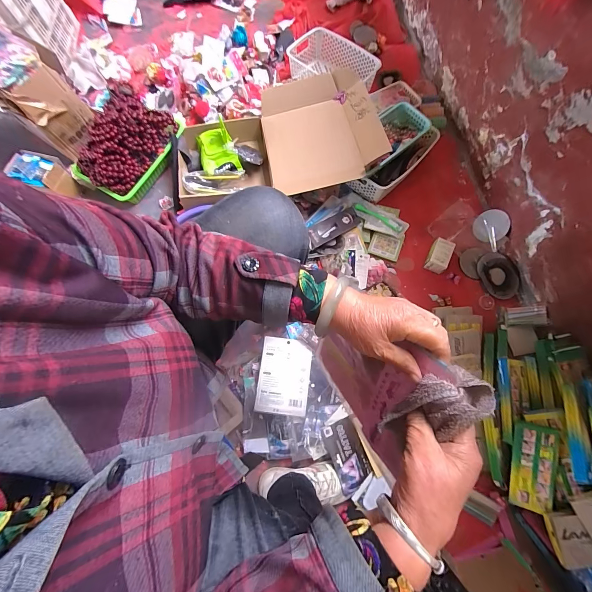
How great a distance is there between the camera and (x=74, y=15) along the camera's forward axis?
129.6 centimetres

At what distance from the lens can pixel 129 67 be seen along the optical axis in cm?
115.3

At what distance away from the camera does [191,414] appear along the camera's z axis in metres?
0.277

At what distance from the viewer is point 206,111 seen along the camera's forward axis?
1.038 metres

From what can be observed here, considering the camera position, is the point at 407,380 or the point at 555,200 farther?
the point at 555,200

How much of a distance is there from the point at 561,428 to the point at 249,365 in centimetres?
70.2

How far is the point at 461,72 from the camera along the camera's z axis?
34.78 inches

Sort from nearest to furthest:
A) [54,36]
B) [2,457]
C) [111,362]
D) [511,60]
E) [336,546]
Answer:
[2,457], [111,362], [336,546], [511,60], [54,36]

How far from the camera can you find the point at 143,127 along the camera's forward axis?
91.2 centimetres

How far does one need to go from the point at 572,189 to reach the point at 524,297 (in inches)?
11.75

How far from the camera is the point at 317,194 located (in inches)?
35.04

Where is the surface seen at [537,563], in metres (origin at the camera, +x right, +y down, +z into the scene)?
(0.515, 0.571, 0.621)

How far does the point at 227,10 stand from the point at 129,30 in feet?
1.449

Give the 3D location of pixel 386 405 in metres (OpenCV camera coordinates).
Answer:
(0.104, 0.126, 0.334)

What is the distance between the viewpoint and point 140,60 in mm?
1204

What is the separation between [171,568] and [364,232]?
0.838m

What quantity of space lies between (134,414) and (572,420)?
799mm

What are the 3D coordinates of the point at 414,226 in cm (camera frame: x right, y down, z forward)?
(36.9, -21.7, 90.1)

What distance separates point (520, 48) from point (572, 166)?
1.046ft

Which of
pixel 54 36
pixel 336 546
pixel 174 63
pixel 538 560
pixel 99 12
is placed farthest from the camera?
pixel 99 12

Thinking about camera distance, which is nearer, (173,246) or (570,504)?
(173,246)

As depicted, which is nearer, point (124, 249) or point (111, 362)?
point (111, 362)

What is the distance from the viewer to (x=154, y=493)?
218mm
